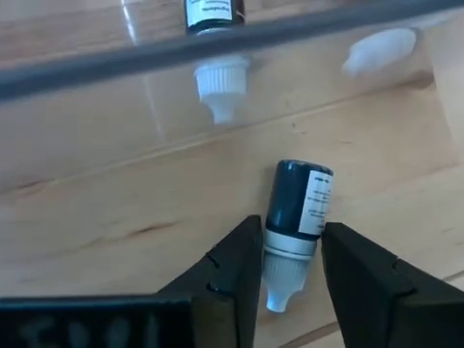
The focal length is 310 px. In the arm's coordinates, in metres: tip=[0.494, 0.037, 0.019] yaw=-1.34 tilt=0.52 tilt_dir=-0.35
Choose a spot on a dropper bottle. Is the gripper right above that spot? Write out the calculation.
Dropper bottle: pixel (303, 180)
Where the gripper would land: (294, 231)
Error right in the picture ≈ -0.003 m
Error up in the picture ≈ 0.016 m
Picture right, in the arm's axes = (cos(yaw), sin(yaw)) = (cos(-1.34), sin(-1.34)) = (0.229, -0.973)
Picture up, in the arm's axes = (-sin(yaw), cos(yaw)) = (0.973, 0.229)
Move = error right × picture right + error up × picture up = -0.003 × (0.229, -0.973) + 0.016 × (0.973, 0.229) = (0.015, 0.007) m
Target = tip + move = (0.494, 0.037) + (0.015, 0.007) = (0.509, 0.044) m
Length of the move = √(0.015² + 0.007²) = 0.017 m
Lined up (within 0.02 m)? 0.017 < 0.02, so yes
